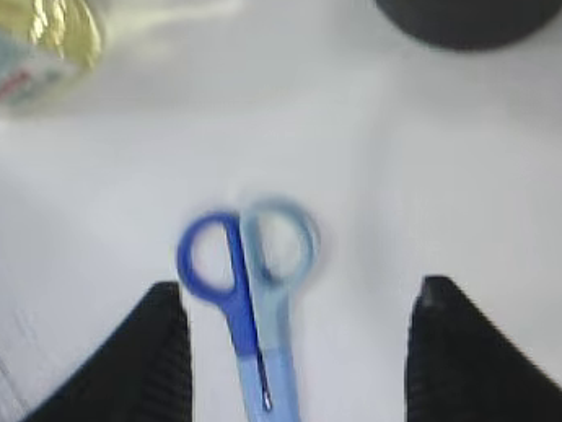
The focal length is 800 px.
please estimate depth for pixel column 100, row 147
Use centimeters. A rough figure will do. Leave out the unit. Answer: 32
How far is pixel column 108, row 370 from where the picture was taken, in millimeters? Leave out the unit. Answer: 93
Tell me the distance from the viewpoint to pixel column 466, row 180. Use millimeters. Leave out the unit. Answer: 283
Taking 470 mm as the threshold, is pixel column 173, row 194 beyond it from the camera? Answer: no
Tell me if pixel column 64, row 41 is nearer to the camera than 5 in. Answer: no
